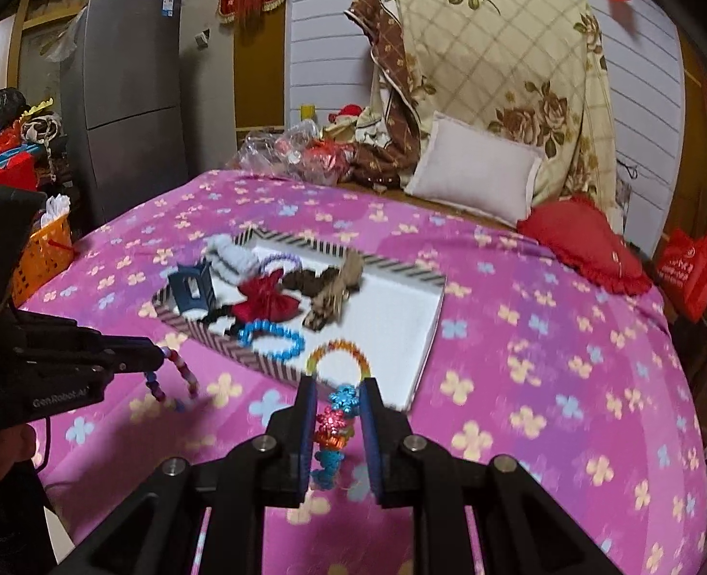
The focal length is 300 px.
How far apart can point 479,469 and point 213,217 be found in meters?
0.694

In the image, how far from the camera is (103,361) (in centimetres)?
11.6

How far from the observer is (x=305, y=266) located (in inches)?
17.78

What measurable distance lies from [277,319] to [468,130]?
0.957 metres

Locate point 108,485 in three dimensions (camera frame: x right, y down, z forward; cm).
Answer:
(-21.9, 17.4, 14.9)

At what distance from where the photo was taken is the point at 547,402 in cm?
26.6

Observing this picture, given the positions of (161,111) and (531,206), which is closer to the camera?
(531,206)

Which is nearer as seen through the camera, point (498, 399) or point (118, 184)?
point (498, 399)

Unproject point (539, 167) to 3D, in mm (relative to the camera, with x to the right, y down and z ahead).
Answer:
(657, -431, 832)

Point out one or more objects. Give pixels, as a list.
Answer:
- orange basket (43, 255)
- multicoloured flower-bead bracelet (335, 429)

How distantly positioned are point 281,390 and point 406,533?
177 mm

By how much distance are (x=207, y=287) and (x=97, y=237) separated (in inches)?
21.54

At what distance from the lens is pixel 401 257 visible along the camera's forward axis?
0.502m

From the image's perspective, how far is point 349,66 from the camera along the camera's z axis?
0.998 m

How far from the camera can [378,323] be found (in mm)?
358

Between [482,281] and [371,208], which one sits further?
[371,208]

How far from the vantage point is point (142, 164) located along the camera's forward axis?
1.067m

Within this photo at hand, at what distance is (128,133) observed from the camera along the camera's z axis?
3.032 ft
